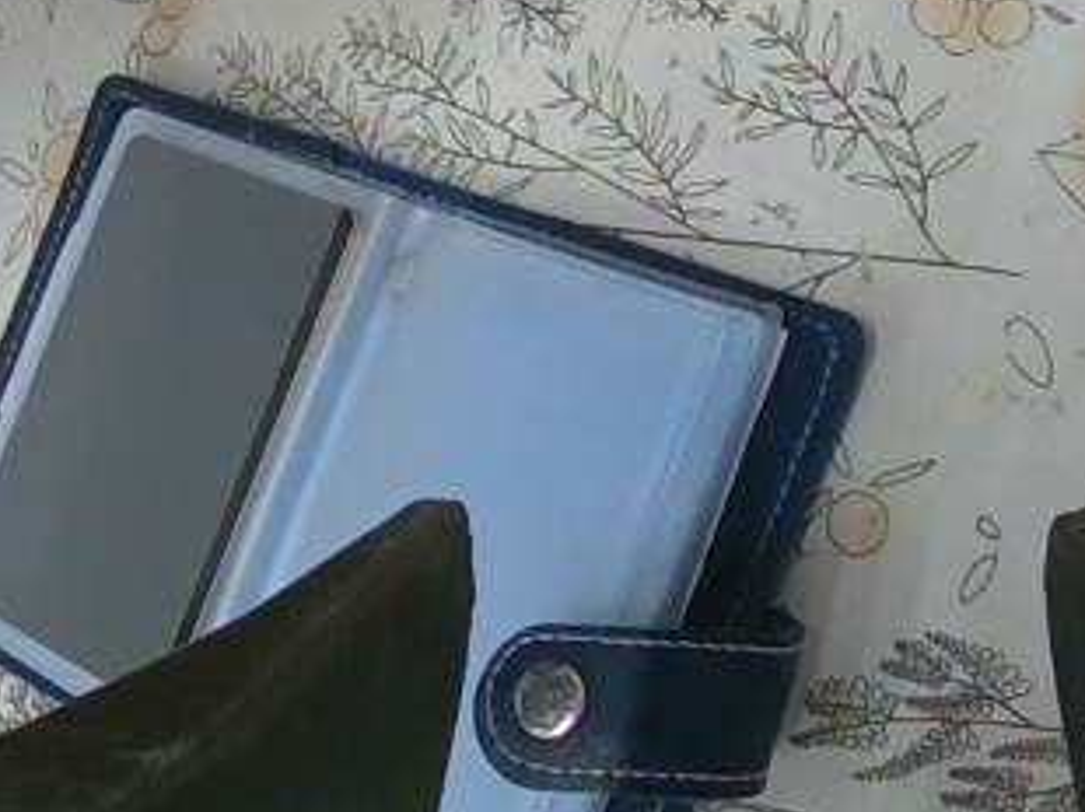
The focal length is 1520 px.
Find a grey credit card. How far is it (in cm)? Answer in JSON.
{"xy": [208, 250], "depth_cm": 25.4}
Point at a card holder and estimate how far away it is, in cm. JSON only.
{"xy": [299, 320], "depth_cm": 24.4}
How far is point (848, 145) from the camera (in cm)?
22.7
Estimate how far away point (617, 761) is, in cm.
19.5
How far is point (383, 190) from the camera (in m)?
0.24
